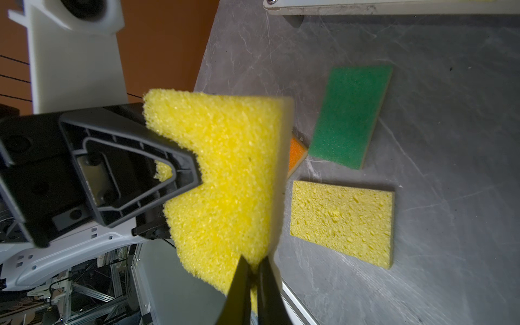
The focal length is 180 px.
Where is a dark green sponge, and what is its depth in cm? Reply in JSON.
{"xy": [350, 117], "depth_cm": 22.6}
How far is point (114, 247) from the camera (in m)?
0.314
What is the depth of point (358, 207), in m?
0.216
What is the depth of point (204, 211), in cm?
9.3
